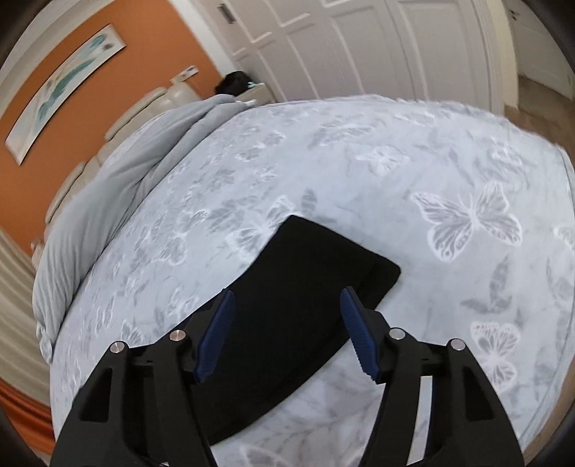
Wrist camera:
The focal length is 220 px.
Where along the depth axis is the bedspread @ <396, 161>, counting from the camera? Give it in centimetres. Just the number.
25.0
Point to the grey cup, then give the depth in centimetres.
No grey cup in view
